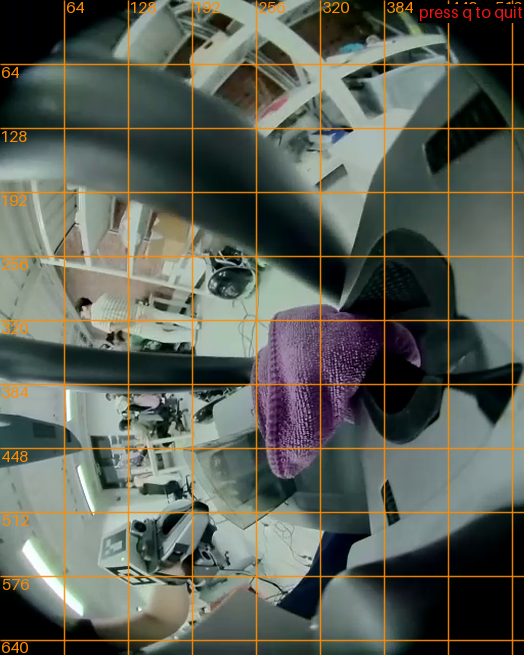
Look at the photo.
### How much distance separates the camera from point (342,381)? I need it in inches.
approximately 2.6 inches

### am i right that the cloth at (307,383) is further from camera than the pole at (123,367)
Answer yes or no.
no

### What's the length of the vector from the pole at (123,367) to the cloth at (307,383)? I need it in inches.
approximately 7.0 inches

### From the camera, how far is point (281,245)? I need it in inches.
approximately 2.6 inches

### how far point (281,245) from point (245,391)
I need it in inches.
approximately 8.3 inches

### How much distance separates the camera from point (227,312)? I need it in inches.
approximately 63.6 inches

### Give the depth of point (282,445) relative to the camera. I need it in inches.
approximately 2.7 inches

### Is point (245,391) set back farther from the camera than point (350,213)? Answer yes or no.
no

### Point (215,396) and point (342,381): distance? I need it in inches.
approximately 53.4 inches

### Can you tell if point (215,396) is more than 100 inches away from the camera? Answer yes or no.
no

